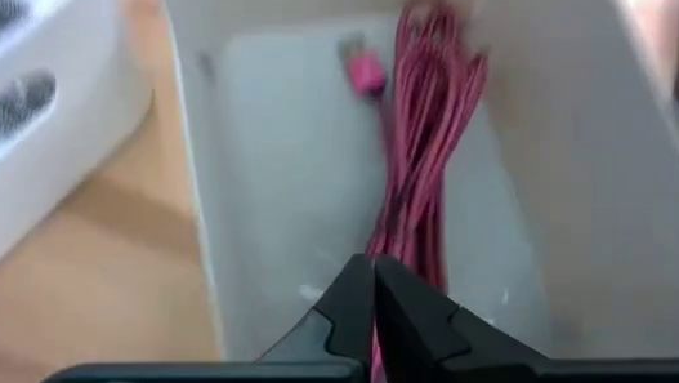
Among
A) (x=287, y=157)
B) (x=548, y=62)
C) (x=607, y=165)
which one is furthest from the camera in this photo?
(x=287, y=157)

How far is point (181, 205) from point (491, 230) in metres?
0.14

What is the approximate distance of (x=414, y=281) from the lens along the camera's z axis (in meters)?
0.09

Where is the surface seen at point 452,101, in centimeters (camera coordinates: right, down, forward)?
(4.8, -3.8, 17.8)

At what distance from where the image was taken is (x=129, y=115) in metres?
0.17

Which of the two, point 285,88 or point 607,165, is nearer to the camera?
point 607,165

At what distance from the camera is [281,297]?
170 millimetres

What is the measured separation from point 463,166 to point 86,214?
0.537 feet

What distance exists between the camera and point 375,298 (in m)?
0.09

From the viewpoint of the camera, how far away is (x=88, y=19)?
11.9cm

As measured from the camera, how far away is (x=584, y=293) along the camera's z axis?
0.15m

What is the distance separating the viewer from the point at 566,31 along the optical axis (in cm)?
15.1

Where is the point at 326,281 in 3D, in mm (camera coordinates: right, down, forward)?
(-5, 37, 173)

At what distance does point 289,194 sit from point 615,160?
121 mm

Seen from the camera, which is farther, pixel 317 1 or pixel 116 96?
pixel 317 1

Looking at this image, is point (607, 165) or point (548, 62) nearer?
point (607, 165)

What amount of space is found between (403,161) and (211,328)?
4.03 inches

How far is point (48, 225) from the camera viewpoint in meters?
0.17

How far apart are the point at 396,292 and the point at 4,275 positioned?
16.5 cm

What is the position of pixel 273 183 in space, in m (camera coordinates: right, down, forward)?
(-0.028, -0.003, 0.182)

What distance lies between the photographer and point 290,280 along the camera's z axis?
17.2 cm

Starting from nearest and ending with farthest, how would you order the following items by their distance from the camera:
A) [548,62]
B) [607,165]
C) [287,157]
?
[607,165] → [548,62] → [287,157]

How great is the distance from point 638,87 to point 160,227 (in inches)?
7.04
